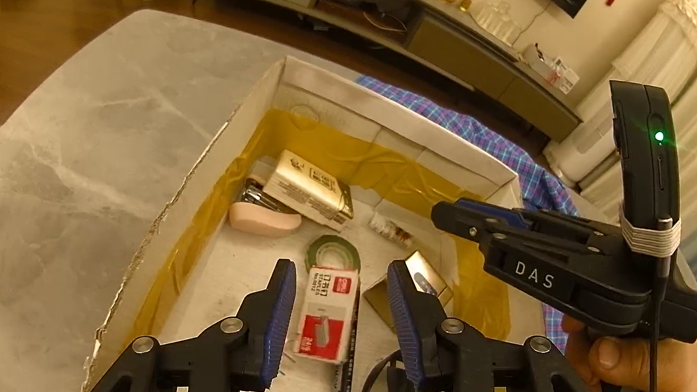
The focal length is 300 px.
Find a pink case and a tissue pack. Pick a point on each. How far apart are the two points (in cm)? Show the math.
Pink case: at (263, 221), depth ~ 23.4 cm
Tissue pack: at (311, 191), depth ~ 23.5 cm
Difference across the image ~ 4.5 cm
Depth difference = 23.5 - 23.4 = 0.1 cm
Straight-line distance = sqrt(difference across the image**2 + depth difference**2) = sqrt(4.5**2 + 0.1**2) = 4.5 cm
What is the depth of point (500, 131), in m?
1.578
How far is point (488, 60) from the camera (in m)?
1.244
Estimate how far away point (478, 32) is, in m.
1.187
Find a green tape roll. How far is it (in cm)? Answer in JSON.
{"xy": [333, 252], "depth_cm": 25.8}
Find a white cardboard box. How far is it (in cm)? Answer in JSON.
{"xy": [441, 154], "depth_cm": 23.4}
